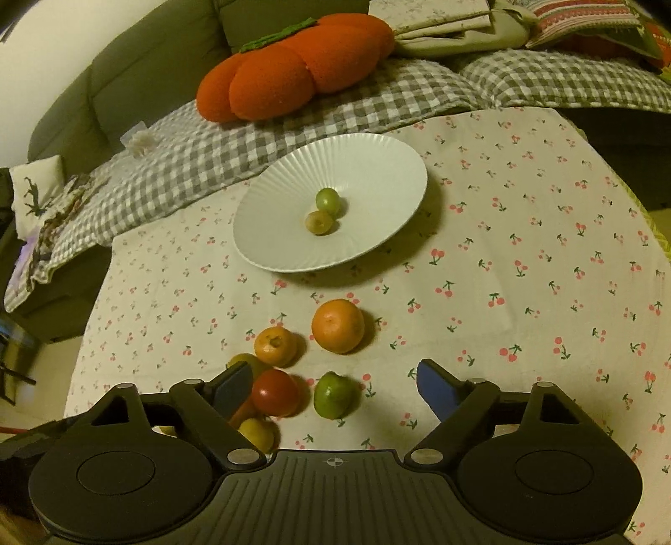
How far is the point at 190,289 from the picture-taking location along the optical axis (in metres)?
0.366

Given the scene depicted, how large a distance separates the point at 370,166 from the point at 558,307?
0.254 metres

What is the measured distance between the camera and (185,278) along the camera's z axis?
15.06 inches

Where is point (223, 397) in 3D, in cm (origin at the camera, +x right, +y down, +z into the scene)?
(-4.1, 3.9, 10.4)

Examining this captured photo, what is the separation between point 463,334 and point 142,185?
58.1 centimetres

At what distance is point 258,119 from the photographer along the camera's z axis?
1.359 ft

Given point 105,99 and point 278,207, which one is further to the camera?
point 105,99

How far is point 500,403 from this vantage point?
0.259ft

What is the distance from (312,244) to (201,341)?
6.26 inches

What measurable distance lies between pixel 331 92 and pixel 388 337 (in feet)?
1.324

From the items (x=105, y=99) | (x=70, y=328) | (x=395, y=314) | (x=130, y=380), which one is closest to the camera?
(x=395, y=314)

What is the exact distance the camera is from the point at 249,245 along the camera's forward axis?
1.027ft

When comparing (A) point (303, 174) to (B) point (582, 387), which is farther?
(A) point (303, 174)

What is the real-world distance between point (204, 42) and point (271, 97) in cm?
65.4

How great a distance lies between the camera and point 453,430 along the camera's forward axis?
0.066m

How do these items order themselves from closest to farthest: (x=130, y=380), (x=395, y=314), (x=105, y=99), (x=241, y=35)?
1. (x=395, y=314)
2. (x=130, y=380)
3. (x=241, y=35)
4. (x=105, y=99)

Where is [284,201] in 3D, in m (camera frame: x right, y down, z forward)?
(-0.064, -0.107, 0.365)

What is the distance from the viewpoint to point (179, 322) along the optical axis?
34.2 cm

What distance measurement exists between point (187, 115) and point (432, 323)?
0.823 meters

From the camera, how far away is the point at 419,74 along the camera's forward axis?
41.3 cm

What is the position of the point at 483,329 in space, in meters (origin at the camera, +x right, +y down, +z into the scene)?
(0.114, 0.031, 0.224)

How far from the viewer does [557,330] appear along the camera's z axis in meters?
0.200

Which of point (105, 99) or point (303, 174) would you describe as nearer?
point (303, 174)
